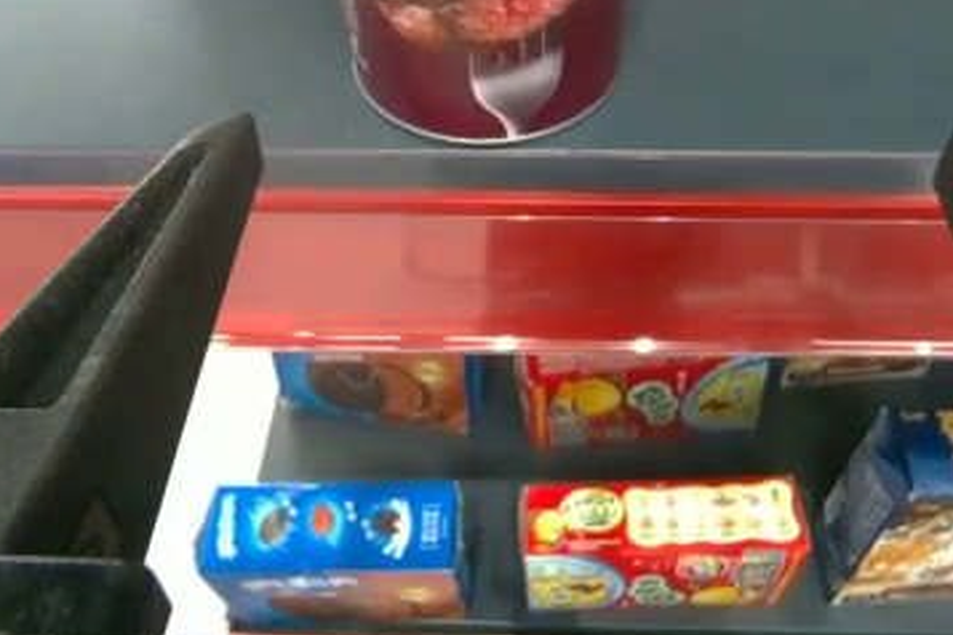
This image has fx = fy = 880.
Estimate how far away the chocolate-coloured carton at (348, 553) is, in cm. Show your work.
Actual span ≈ 12.3 cm
Edge pixels: (198, 556), (462, 551)
Span in the image = √((462 − 198)² + (556 − 551)²) = 264 px
Distance from the camera = focal length × actual span / span in the image = 880 × 12.3 / 264 = 41.0 cm
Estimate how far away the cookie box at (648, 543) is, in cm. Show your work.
Actual span ≈ 13.4 cm
Edge pixels: (524, 547), (810, 540)
Span in the image = √((810 − 524)² + (547 − 540)²) = 286 px
Distance from the camera = focal length × actual span / span in the image = 880 × 13.4 / 286 = 41.2 cm
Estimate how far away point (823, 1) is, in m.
0.203
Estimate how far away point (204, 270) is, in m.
0.108
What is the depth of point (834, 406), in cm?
52.4
